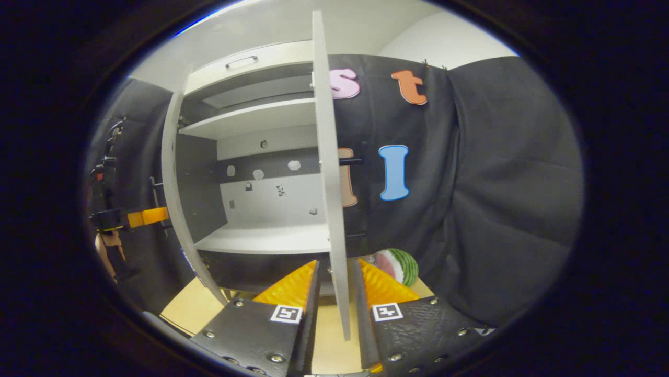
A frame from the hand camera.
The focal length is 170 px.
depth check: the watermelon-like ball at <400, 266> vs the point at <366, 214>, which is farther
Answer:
the point at <366, 214>
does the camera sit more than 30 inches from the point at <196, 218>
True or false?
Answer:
false
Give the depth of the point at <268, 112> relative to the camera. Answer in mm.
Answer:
approximately 398 millimetres
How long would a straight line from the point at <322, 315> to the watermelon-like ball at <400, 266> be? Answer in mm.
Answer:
approximately 332 millimetres
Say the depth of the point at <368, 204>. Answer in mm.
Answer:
approximately 613 millimetres
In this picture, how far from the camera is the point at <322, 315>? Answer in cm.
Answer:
approximately 42.6 centimetres
